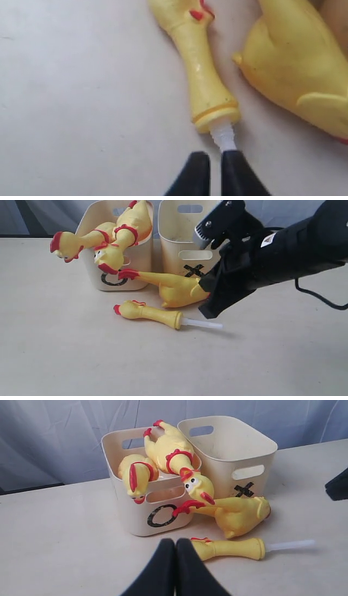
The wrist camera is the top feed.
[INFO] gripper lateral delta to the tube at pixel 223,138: right 0.6cm
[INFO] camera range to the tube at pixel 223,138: 28.6cm
